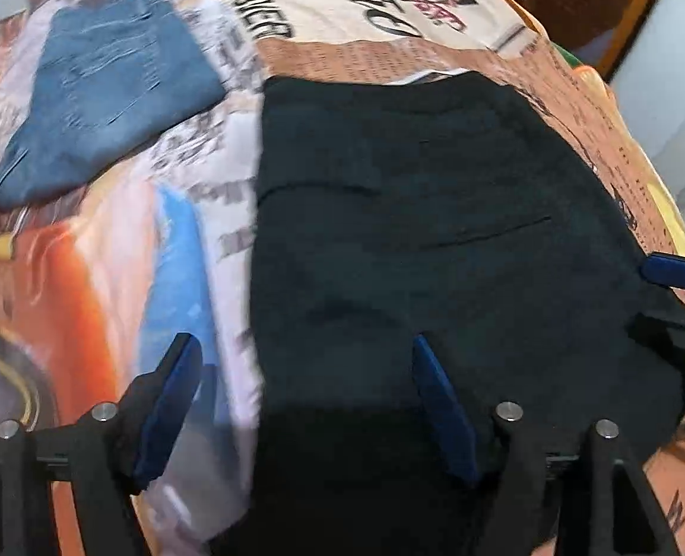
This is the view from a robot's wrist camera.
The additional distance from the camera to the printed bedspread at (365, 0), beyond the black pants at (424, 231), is 16.1 centimeters.
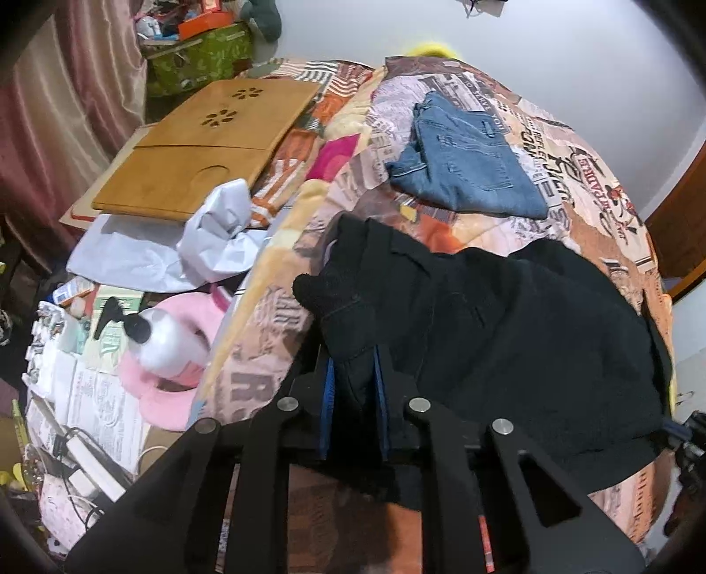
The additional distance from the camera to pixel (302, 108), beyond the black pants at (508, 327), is 30.0 centimeters.
